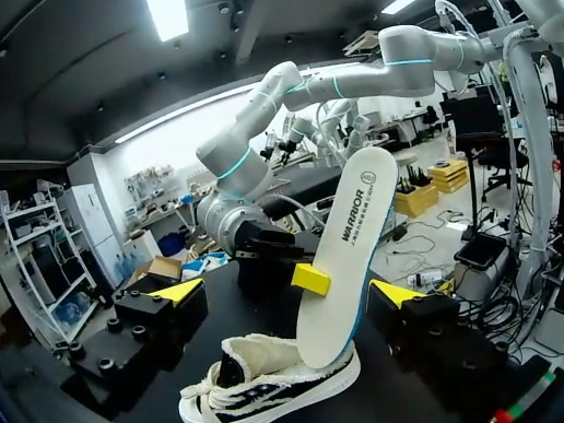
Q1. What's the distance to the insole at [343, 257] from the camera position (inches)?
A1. 8.4 in

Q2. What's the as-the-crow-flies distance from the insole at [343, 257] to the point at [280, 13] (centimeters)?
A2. 428.1 cm

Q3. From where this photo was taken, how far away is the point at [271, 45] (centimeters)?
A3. 396.5 cm

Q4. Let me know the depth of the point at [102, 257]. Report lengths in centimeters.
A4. 293.3 cm

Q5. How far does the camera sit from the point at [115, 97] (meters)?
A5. 3.248 m

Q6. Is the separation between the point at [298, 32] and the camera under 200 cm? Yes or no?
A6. no

